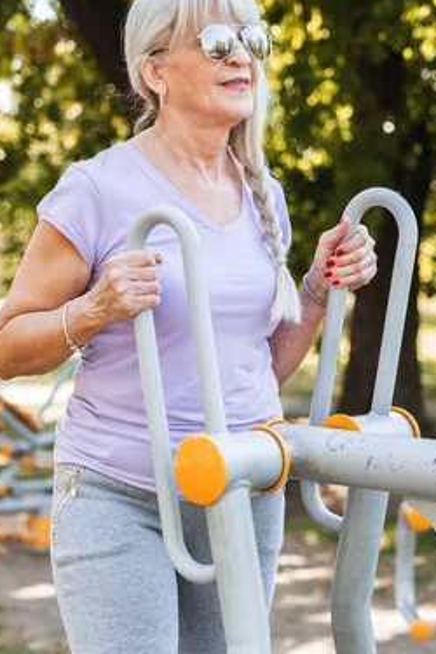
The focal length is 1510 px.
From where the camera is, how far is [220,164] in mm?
2286

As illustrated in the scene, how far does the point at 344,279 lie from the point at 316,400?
183 millimetres

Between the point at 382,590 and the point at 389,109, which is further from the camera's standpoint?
the point at 389,109

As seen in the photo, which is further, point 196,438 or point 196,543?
point 196,543

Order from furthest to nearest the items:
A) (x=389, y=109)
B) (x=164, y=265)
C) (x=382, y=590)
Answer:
1. (x=389, y=109)
2. (x=382, y=590)
3. (x=164, y=265)

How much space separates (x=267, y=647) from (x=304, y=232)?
6.77 meters

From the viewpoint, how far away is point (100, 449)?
6.97 feet

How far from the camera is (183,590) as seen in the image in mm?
2263

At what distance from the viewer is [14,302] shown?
2112 millimetres

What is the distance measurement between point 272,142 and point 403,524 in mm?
6482

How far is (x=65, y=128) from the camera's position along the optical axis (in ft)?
31.0

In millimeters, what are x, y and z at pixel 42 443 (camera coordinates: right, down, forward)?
(-795, 530, 6887)

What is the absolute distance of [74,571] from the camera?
6.88 feet

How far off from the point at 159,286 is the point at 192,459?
281 mm

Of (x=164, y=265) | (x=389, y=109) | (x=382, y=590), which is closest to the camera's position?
(x=164, y=265)

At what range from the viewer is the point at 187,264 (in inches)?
72.5

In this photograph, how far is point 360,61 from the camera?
7753 mm

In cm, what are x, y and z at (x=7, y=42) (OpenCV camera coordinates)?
(-114, -155, 820)

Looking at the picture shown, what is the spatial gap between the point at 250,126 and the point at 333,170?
5.89m

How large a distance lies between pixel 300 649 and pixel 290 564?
4.42 feet

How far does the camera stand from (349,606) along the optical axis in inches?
85.1

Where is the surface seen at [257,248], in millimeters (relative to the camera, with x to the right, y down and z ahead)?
(59, -117, 2245)

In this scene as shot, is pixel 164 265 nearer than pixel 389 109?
Yes
